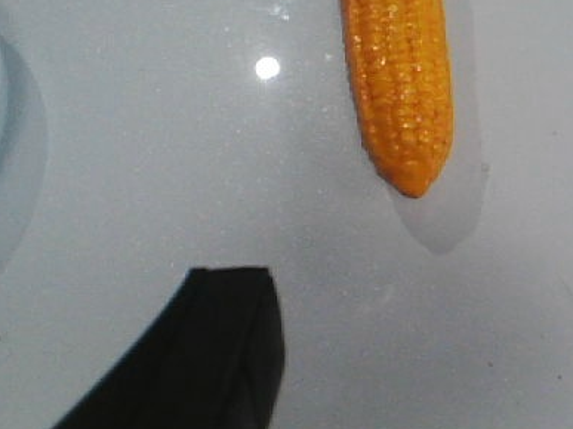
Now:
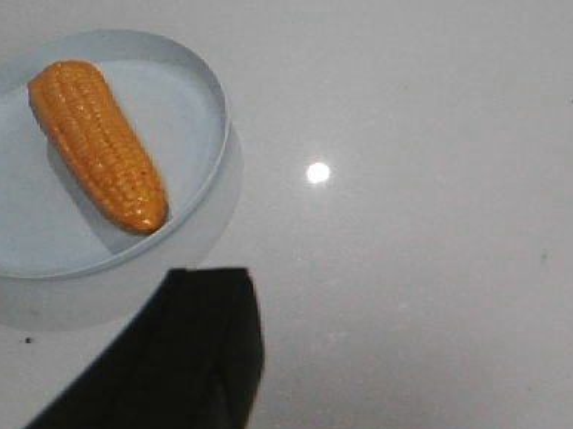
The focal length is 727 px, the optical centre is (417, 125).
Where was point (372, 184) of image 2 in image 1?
[231, 104]
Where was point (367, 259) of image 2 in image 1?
[239, 214]
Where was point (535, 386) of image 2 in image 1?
[496, 349]
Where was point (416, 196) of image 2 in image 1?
[295, 109]
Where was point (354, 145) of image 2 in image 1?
[198, 54]
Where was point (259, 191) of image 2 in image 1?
[72, 145]
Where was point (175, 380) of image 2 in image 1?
on the gripper
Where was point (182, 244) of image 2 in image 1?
out of view
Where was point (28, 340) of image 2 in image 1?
out of view
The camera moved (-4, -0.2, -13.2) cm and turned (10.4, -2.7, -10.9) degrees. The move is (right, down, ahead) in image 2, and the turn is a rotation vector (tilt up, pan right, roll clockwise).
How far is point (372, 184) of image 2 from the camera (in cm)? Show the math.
In image 1: (231, 104)
Lens distortion: small
With the camera's turn undone = (231, 104) rotated by (-10.4, 2.7, 10.9) degrees = (261, 204)
Disparity in x = 261 − 372 = -111 px
Pixels from centre = 261 − 417 = -156 px
Depth = (focal length × move right − pixels from centre × move ahead) ÷ disparity = (727 × (-4) − (-156) × (-13.2)) ÷ (-111) = (-2908 − 2059.2) ÷ (-111) = -4967.2 ÷ (-111) = 44.7 cm
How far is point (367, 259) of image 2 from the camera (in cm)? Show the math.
In image 1: (239, 214)
Lens distortion: small
With the camera's turn undone = (239, 214) rotated by (-10.4, 2.7, 10.9) degrees = (243, 316)
Disparity in x = 243 − 367 = -124 px
Pixels from centre = 243 − 417 = -174 px
Depth = (focal length × move right − pixels from centre × move ahead) ÷ disparity = (727 × (-4) − (-174) × (-13.2)) ÷ (-124) = (-2908 − 2296.8) ÷ (-124) = -5204.8 ÷ (-124) = 42.0 cm
